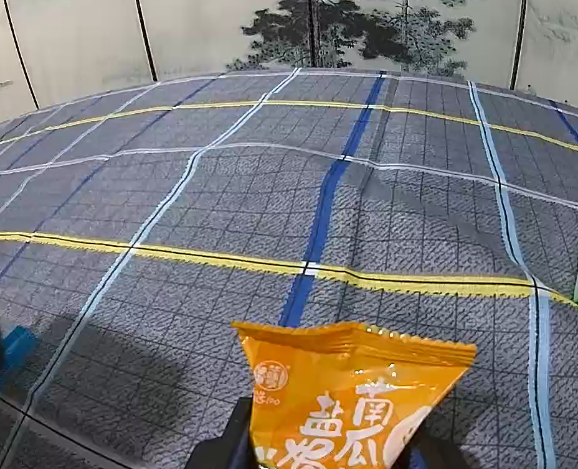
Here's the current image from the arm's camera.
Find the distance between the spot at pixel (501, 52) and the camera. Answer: 0.748m.
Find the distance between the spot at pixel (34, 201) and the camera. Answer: 0.282m.
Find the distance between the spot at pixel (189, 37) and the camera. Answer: 0.920m.
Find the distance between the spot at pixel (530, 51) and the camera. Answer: 0.715m.
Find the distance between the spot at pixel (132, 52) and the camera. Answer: 0.984m.
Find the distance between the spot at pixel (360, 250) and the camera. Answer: 0.178m.
